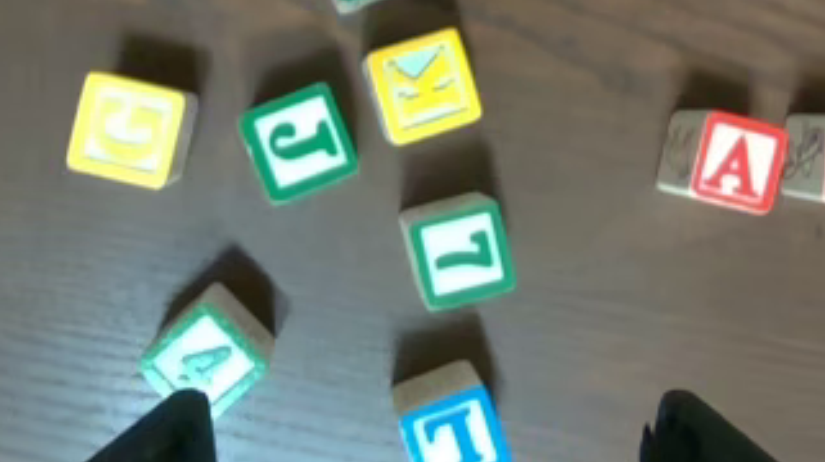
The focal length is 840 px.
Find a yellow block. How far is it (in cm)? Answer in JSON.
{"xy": [422, 80], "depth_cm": 26.1}
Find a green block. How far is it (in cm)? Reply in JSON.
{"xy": [296, 134], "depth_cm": 25.7}
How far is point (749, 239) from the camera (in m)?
0.308
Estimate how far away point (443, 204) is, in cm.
28.3
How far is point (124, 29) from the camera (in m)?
0.279
